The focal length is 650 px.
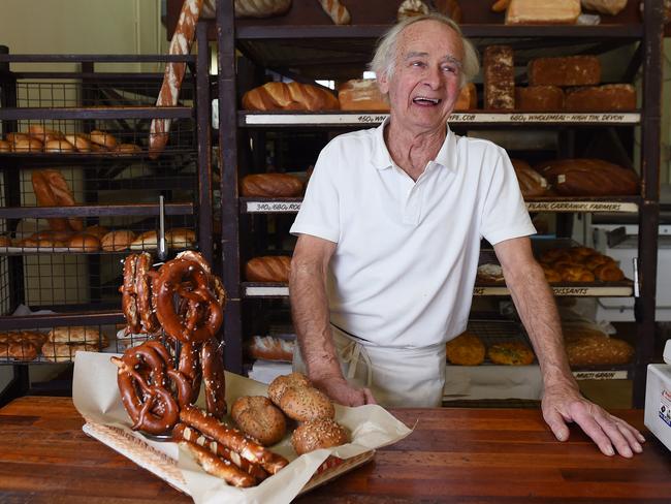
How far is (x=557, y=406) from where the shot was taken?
124 centimetres

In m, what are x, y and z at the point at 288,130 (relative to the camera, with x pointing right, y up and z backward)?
(-0.24, 0.63, -3.35)

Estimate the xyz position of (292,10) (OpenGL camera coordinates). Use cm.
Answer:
(-20, 114, -306)

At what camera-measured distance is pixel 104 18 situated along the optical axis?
439 cm

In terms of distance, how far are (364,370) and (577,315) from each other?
198 cm

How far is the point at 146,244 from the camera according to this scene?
282 cm

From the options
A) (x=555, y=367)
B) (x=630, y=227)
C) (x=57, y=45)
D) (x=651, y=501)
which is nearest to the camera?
(x=651, y=501)

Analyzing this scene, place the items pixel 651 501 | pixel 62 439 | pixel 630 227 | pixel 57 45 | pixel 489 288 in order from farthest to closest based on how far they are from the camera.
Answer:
pixel 630 227 > pixel 57 45 > pixel 489 288 > pixel 62 439 > pixel 651 501

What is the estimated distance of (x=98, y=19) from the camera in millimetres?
4270

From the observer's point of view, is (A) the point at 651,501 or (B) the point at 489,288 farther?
(B) the point at 489,288

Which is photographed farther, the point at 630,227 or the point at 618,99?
the point at 630,227

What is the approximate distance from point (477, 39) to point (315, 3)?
817 millimetres

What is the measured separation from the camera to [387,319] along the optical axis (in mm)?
1773

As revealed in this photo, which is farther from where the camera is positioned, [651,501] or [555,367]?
[555,367]

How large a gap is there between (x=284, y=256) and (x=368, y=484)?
6.33 feet

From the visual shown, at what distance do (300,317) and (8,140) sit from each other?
1.79 m

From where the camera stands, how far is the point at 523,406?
335 centimetres

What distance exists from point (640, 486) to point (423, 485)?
1.09 feet

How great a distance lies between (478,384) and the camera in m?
2.96

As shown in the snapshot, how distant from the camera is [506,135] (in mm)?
4734

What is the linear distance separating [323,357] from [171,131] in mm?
1798

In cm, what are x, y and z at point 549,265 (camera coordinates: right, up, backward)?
(98, -6, -294)

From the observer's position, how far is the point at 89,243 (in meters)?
2.75
